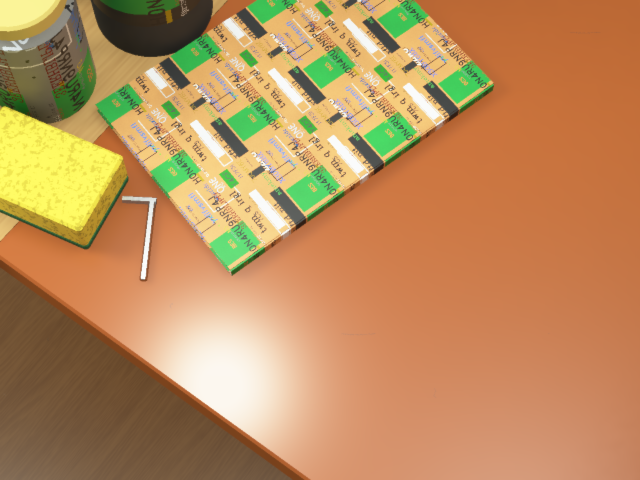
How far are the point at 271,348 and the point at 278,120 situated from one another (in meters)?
0.166

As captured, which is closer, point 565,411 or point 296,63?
point 565,411

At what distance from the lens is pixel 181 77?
0.898 meters

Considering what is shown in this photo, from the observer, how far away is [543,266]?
2.804ft

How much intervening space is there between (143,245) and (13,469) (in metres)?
0.952

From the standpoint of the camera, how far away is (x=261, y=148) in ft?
2.874

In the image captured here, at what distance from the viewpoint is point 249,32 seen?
0.914 m

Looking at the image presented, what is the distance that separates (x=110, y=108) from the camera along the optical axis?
88.7cm

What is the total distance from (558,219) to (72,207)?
33.2 centimetres

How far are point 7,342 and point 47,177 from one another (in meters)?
0.992

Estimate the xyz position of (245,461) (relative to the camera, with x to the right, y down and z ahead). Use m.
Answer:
(-0.102, 0.303, 1.713)

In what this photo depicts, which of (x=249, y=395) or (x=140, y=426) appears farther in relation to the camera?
(x=140, y=426)

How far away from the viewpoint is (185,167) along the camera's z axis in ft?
2.852

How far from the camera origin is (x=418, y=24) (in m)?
0.918

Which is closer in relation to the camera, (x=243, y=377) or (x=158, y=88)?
(x=243, y=377)

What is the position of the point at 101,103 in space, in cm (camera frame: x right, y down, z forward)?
(-15.5, -9.7, 88.8)

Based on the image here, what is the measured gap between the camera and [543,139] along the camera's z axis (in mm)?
894
